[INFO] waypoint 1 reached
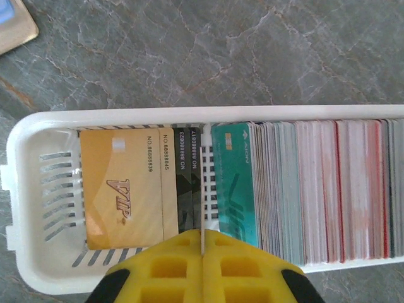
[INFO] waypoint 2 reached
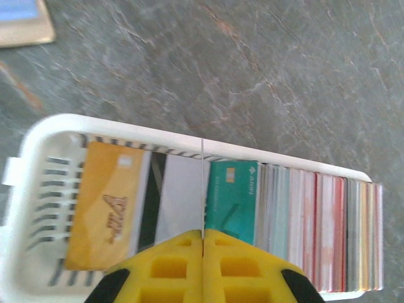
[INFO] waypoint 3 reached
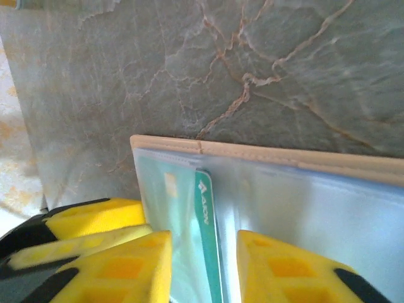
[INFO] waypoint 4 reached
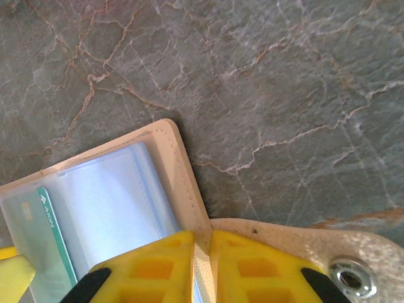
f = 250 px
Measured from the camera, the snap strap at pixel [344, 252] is 73 mm away.
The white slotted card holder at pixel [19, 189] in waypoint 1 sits 137 mm from the camera.
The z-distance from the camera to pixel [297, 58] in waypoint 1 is 192 mm.
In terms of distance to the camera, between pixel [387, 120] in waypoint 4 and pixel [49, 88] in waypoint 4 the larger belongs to pixel [49, 88] in waypoint 4.
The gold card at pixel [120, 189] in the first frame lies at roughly 173 mm from the camera.
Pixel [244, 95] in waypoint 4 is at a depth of 78 mm.
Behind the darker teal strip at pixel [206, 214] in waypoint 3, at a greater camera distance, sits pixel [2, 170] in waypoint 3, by 364 mm.
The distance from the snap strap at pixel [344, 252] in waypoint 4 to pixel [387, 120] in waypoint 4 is 40 mm.
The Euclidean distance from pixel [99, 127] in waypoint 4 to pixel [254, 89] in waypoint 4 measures 75 mm.
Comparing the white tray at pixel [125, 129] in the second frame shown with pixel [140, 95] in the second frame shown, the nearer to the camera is the white tray at pixel [125, 129] in the second frame shown.
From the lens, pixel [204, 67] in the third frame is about 98 mm away.
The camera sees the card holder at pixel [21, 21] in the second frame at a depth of 164 mm.
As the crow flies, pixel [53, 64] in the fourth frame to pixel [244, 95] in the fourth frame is 101 mm.
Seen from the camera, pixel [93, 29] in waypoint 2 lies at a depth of 185 mm.
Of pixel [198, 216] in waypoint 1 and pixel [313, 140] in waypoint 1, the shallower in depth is pixel [313, 140] in waypoint 1.
